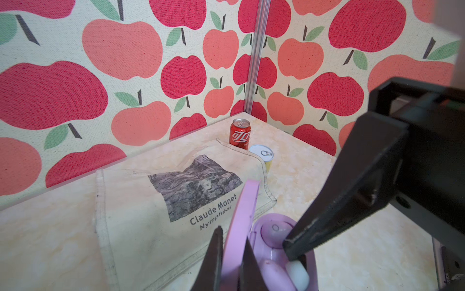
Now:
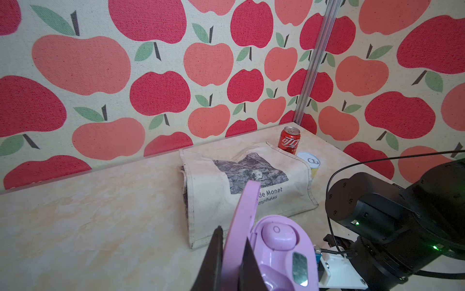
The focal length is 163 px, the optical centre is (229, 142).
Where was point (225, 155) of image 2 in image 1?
[168, 164]
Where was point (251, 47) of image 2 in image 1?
[183, 28]
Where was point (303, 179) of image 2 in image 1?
[258, 177]
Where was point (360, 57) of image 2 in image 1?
[298, 39]
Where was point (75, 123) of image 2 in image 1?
out of view
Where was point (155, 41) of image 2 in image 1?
[18, 14]
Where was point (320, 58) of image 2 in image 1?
[261, 42]
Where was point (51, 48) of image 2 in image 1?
out of view
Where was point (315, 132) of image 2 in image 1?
[266, 120]
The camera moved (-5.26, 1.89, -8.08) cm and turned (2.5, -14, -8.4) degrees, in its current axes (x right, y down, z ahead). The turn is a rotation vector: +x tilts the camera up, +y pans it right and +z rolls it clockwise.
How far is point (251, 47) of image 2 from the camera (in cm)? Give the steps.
In image 1: (183, 28)
Lens distortion: small, but non-square pixels can throw off triangulation
Estimated depth ≈ 62.4 cm
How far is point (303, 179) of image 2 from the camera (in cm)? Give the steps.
In image 1: (258, 177)
Lens distortion: small
Corrected for the turn = (258, 177) rotated by (-2.5, 14, 8.4) degrees = (296, 195)
Disparity in y = 195 - 179 = 16 px
Pixels from centre = 195 - 142 = 53 px
Depth = (focal length × move down - pixels from centre × move ahead) / disparity = (163 × 1.89 - 53 × (-8.08)) / 16 = (308.07 - (-428.24)) / 16 = 736.31 / 16 = 46.0 cm
